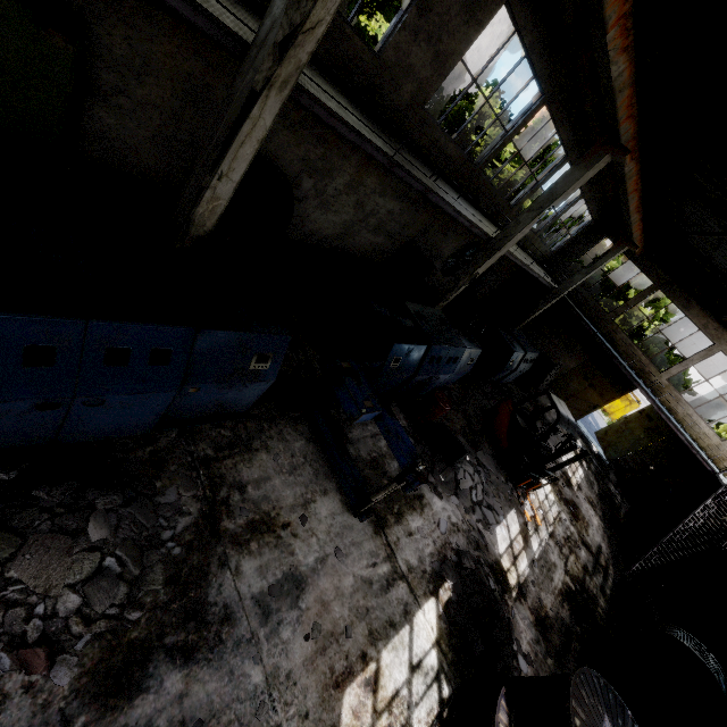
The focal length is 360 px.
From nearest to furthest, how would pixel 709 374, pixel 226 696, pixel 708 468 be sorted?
1. pixel 226 696
2. pixel 708 468
3. pixel 709 374

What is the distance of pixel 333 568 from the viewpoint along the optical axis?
561 centimetres

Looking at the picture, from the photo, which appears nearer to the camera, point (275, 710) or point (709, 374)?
point (275, 710)

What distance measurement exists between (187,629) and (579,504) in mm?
14798

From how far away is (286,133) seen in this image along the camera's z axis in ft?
27.3

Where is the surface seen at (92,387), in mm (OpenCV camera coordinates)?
(-2780, 251, 3730)

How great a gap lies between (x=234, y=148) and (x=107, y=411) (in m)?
3.82

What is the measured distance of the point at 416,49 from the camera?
26.6 feet

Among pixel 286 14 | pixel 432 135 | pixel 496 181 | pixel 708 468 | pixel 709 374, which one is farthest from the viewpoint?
pixel 709 374

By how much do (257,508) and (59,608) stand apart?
2.38 meters

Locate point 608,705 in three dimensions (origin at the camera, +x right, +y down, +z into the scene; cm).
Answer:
(347, 485, 515)

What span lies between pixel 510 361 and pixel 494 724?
11899mm

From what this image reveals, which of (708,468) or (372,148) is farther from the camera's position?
(708,468)

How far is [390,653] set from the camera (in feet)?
17.7

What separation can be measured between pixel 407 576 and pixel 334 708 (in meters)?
2.33

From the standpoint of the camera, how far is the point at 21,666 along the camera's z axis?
3117 mm

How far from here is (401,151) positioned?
8789 millimetres

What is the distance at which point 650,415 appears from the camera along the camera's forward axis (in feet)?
69.7

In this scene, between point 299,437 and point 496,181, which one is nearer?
point 299,437

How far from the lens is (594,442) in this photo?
24.0 metres

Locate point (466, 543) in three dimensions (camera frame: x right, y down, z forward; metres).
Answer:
(2.30, 4.02, 8.12)

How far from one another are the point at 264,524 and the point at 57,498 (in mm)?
2532

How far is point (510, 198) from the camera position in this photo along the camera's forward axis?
2212cm
